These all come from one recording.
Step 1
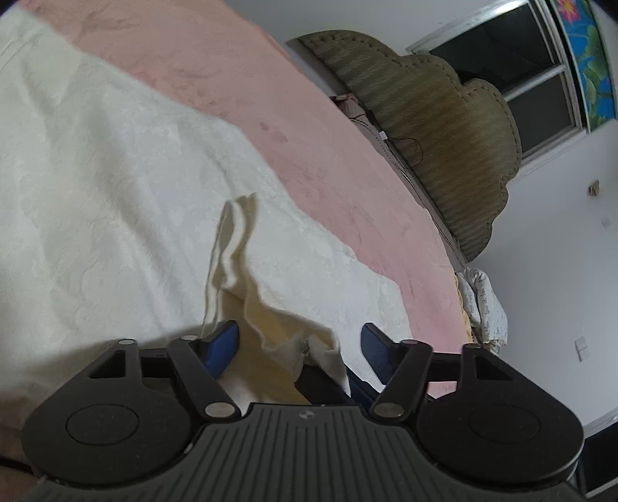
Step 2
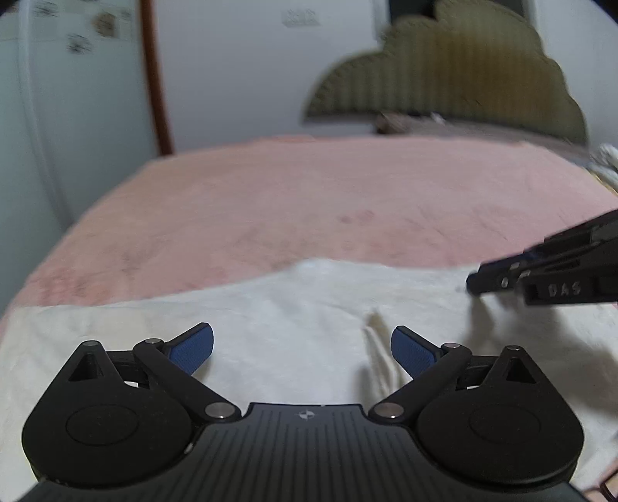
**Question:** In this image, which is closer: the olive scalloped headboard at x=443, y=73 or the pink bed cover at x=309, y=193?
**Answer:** I'd say the pink bed cover.

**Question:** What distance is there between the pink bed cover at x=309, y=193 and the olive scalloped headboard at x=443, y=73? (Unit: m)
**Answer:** Around 1.33 m, point to point.

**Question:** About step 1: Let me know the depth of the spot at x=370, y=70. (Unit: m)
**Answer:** Close to 1.17 m.

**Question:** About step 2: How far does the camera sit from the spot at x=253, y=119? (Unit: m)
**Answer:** Looks like 1.31 m.

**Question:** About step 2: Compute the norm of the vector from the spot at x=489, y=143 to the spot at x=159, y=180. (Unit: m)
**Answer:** My estimate is 0.82 m.

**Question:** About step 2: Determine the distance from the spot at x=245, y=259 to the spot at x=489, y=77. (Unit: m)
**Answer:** That's roughly 1.65 m.

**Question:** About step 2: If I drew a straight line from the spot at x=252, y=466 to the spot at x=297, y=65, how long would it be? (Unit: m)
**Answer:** 1.49 m

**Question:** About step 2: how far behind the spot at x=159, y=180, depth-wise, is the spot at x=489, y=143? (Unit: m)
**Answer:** The spot at x=489, y=143 sits 0.18 m further back.

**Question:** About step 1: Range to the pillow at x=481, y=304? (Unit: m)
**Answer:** Maybe 1.06 m.

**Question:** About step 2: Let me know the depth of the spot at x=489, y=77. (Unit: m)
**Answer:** About 1.09 m.

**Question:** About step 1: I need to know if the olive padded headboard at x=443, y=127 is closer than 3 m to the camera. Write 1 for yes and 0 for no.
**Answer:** 1

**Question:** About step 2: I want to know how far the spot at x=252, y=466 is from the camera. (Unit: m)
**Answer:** Looks like 0.05 m.

